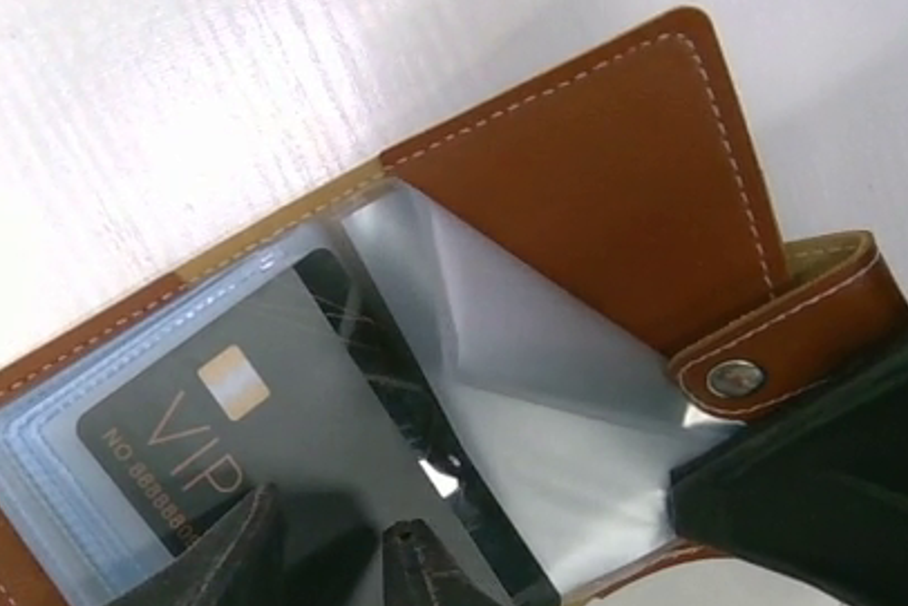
lateral gap from the gripper to the leather cover @ 613,175: right by 4.8 cm
the leather cover @ 613,175 along-axis offset from fingertips: 4.2 cm
